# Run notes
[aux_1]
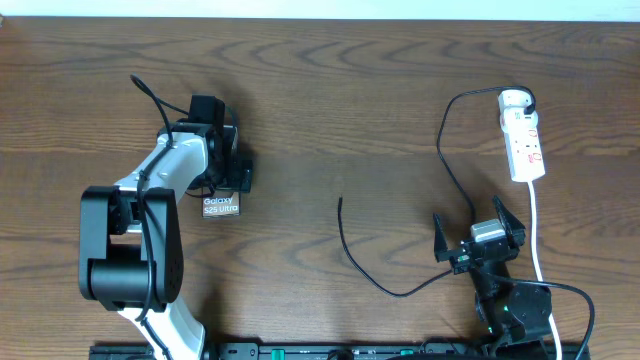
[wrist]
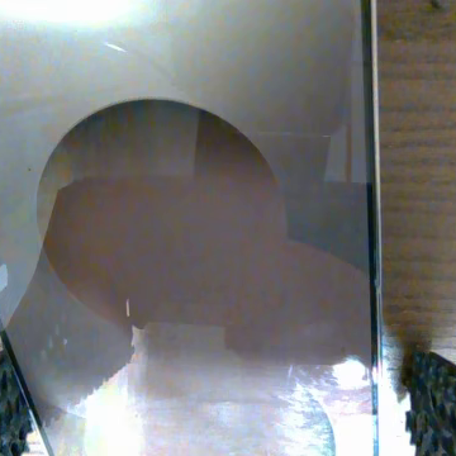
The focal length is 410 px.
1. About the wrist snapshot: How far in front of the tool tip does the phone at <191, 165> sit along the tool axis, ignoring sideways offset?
0.6cm
